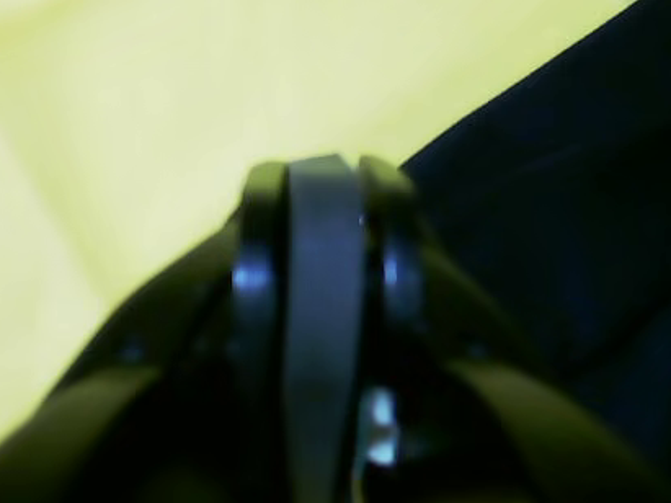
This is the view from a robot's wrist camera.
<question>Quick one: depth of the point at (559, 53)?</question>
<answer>33 cm or so.</answer>
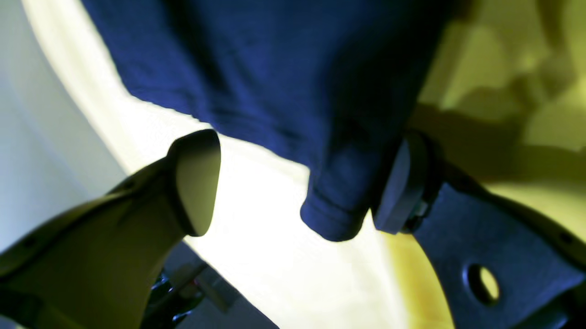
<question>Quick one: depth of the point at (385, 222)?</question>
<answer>8 cm or so.</answer>
